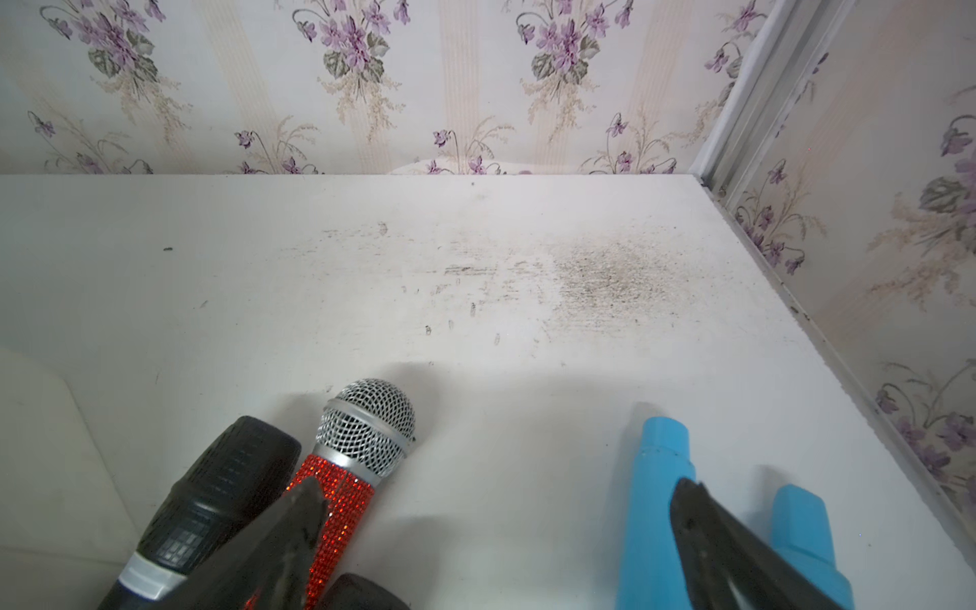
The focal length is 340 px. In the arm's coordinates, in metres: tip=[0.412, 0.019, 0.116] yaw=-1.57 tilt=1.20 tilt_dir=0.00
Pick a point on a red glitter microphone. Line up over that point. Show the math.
Red glitter microphone: at (369, 428)
Where the gripper would land: (490, 561)
Error right in the image: about -0.061 m
Error up in the image: about 0.044 m
Image right, in the arm's axes = (cos(yaw), sin(yaw)) = (cos(-1.57), sin(-1.57)) = (0.001, -1.000)
Image up, in the arm's axes = (-sin(yaw), cos(yaw)) = (1.000, 0.001)
Move = error right * image right + error up * image up = -0.061 * (0.001, -1.000) + 0.044 * (1.000, 0.001) = (0.044, 0.061) m
Target = tip + move = (0.412, 0.019) + (0.044, 0.061) = (0.456, 0.080) m
Length of the move = sqrt(0.044^2 + 0.061^2) = 0.075 m
Lined up already (within 0.02 m)? 0.075 >= 0.02, so no
